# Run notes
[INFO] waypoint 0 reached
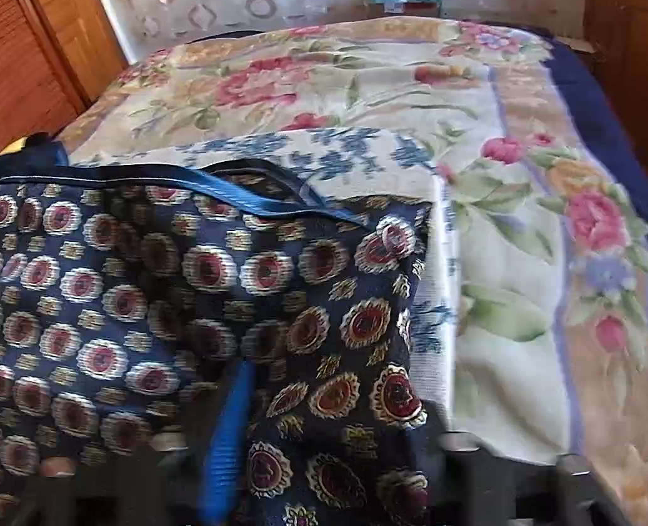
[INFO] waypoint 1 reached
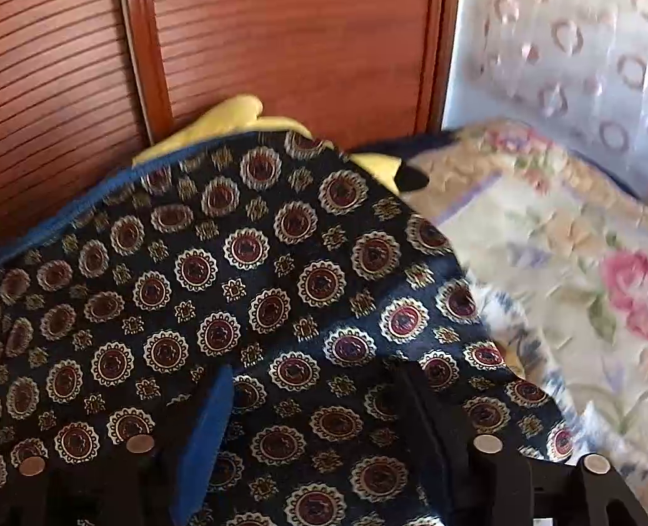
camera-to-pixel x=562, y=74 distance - 1284 mm
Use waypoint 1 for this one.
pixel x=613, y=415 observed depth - 430 mm
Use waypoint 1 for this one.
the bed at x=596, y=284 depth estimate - 628 mm
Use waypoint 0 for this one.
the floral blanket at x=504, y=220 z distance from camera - 538 mm
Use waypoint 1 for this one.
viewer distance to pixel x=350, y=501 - 96 mm
